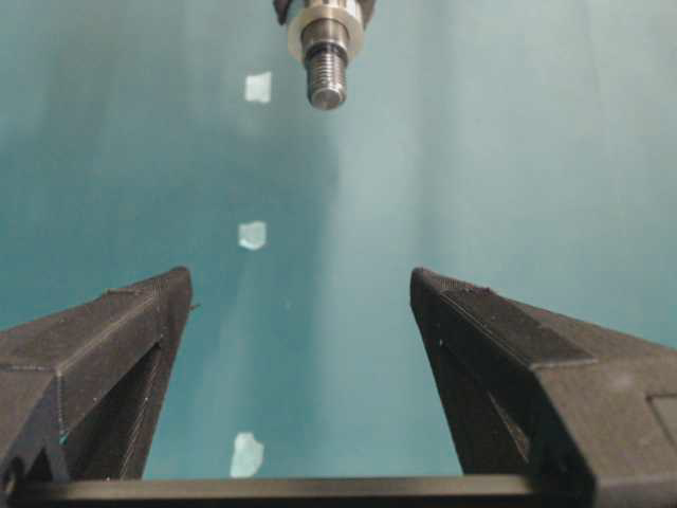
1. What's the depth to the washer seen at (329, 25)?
0.193 m
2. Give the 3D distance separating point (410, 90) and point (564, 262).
0.113 m
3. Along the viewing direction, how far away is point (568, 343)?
0.091 m
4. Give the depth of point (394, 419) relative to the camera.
0.275 m
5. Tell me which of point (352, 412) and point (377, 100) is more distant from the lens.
Point (377, 100)
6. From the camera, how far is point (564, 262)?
0.310 m
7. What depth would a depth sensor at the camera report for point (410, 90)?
0.338 m
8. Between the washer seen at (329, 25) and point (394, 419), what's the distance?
0.159 m
